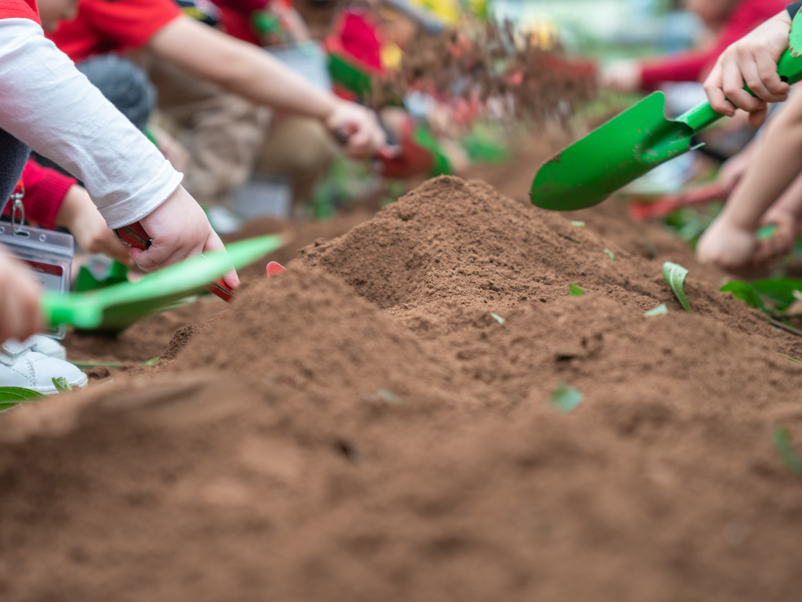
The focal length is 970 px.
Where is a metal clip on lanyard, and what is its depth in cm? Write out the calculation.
Location: (17, 209)
Opposite edges: (18, 180), (18, 235)
Span in the image = 235 - 180 = 55 px
Physical span ≈ 5.2 cm
Distance = focal length × physical span / span in the image = 970 × 5.2 / 55 = 91.7 cm
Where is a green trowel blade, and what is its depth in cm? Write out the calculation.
Location: (151, 288)
Opposite edges: (50, 323), (281, 242)
Span in the image = √((281 - 50)² + (323 - 242)²) = 245 px
Physical span ≈ 15.9 cm
Distance = focal length × physical span / span in the image = 970 × 15.9 / 245 = 63.0 cm
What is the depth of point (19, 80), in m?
0.770
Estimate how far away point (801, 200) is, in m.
1.246
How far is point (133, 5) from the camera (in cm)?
123.5
